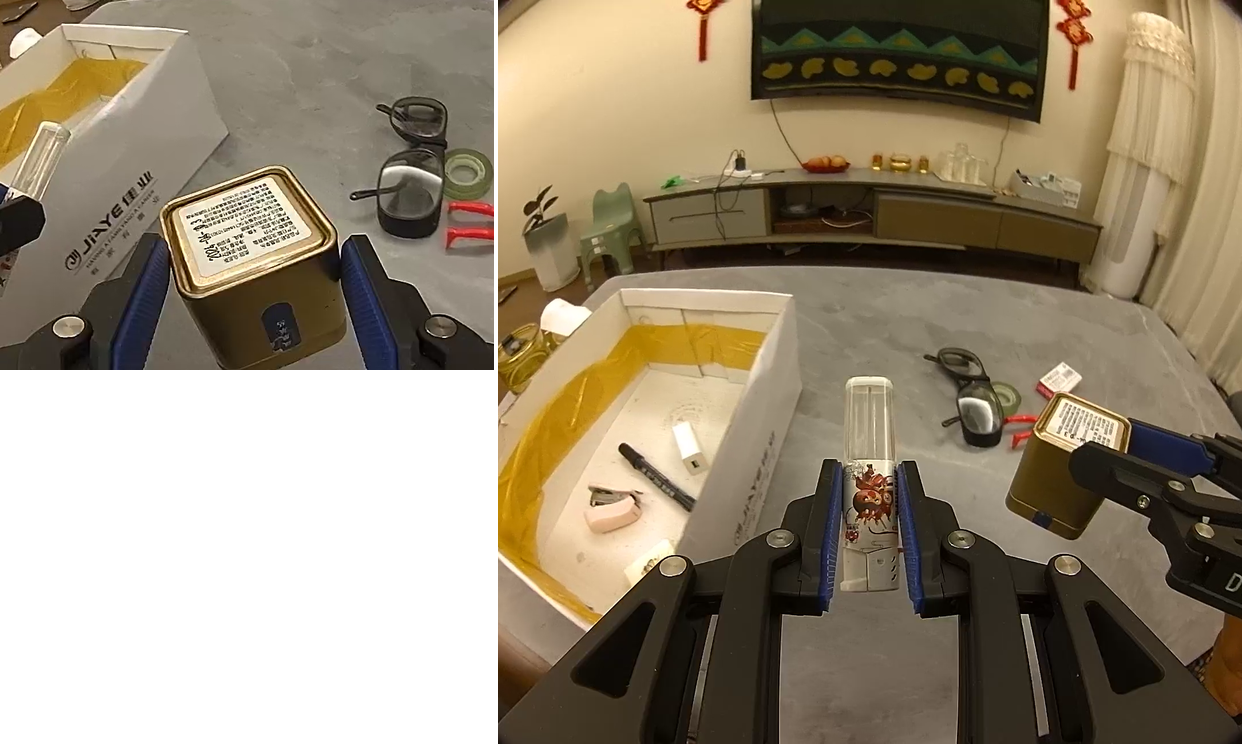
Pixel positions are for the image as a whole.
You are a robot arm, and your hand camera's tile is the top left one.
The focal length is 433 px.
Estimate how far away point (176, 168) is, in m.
0.383
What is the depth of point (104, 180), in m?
0.315
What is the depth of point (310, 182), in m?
0.365
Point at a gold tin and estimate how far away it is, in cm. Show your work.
Position in the image: (262, 275)
Edges: (183, 300), (337, 246)
Span in the image = sqrt((337 - 183)^2 + (300 - 246)^2) = 163 px
True span: about 4.4 cm
Depth = focal length * true span / span in the image = 433 * 4.4 / 163 = 11.7 cm
